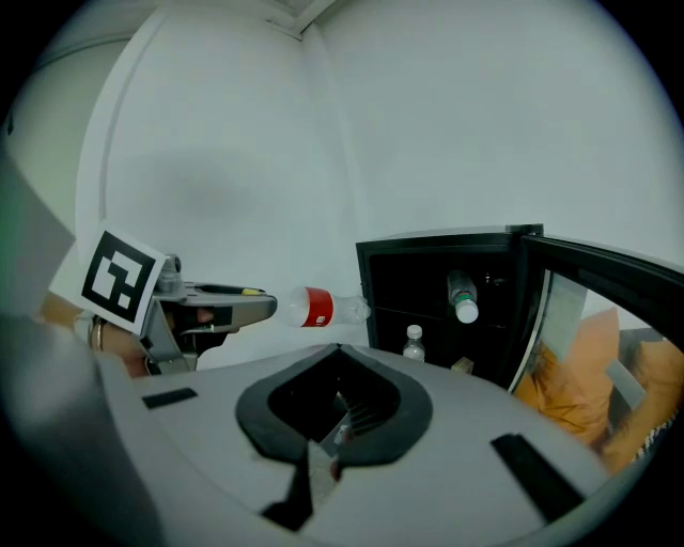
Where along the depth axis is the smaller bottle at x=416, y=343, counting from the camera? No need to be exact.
Somewhere near 16 in.
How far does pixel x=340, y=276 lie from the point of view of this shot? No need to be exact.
34 in.
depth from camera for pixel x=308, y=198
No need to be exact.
Close to 28 in.
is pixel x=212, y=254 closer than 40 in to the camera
Yes
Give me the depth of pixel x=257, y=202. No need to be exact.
I'd say 21 in.
